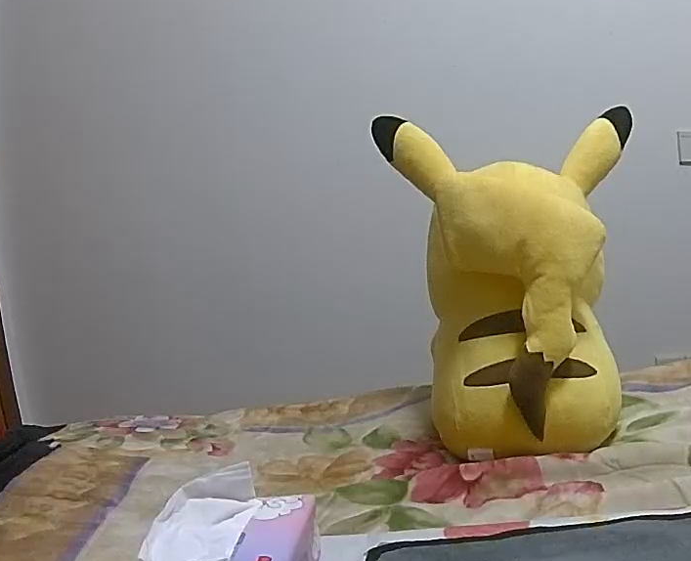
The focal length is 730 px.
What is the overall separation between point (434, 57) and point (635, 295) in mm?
807

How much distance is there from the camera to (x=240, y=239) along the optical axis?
1.87 meters

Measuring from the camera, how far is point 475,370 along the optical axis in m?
0.82

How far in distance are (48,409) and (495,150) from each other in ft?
4.63

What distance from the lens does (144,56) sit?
72.90 inches

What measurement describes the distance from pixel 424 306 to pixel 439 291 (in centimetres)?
92.8

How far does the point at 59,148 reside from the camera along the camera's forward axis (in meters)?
1.90

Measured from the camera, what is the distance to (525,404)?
778 millimetres

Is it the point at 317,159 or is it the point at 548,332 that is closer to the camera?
the point at 548,332

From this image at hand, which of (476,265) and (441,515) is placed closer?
(441,515)

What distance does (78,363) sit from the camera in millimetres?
1945

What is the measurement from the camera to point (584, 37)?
1.75 m

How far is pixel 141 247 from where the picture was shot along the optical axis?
1.90 m

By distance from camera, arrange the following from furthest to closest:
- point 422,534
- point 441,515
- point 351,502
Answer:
point 351,502 > point 441,515 > point 422,534

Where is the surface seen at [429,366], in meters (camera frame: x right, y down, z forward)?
(0.215, 0.222, 1.849)

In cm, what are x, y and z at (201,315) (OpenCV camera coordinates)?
(-37.8, 8.0, 189.7)

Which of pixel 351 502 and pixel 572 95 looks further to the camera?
pixel 572 95

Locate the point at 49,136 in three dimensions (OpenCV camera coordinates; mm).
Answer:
(-832, -431, 1896)

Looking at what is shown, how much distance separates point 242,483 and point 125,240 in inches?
57.23

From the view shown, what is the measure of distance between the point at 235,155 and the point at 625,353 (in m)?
1.14

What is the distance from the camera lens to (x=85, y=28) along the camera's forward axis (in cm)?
186.0

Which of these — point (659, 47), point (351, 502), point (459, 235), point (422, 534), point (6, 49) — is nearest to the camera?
point (422, 534)

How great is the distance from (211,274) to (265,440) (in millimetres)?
941
